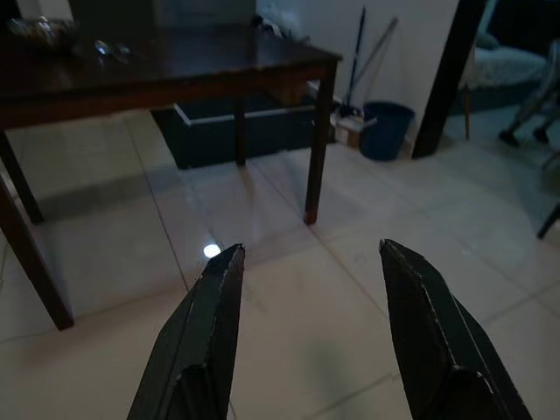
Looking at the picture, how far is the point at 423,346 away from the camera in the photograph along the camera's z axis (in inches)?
3.08

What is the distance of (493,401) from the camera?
6.4 cm

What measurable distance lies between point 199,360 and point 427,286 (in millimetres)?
52

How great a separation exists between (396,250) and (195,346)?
0.206 feet

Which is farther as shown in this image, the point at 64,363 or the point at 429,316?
the point at 64,363

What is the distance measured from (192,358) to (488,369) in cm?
5.7

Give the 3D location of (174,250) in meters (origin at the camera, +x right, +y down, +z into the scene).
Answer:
(-0.386, 0.145, 1.243)

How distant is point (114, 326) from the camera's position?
0.990 m

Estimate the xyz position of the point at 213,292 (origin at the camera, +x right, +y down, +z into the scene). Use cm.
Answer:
(-1.6, 1.9, 8.2)

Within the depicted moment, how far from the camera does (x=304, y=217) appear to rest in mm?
1385

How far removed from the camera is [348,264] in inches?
48.62

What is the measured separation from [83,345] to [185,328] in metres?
1.070

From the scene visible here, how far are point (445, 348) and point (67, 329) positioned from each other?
1151 millimetres

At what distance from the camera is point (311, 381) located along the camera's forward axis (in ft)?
2.965

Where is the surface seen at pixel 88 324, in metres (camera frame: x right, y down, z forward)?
(-0.554, 0.326, 0.992)

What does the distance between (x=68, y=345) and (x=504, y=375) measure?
1.124 meters

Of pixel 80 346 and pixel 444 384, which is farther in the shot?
pixel 80 346

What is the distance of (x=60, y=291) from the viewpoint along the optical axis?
42.43 inches

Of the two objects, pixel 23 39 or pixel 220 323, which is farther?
pixel 23 39

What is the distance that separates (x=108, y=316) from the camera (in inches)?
39.94

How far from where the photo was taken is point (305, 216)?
1382mm
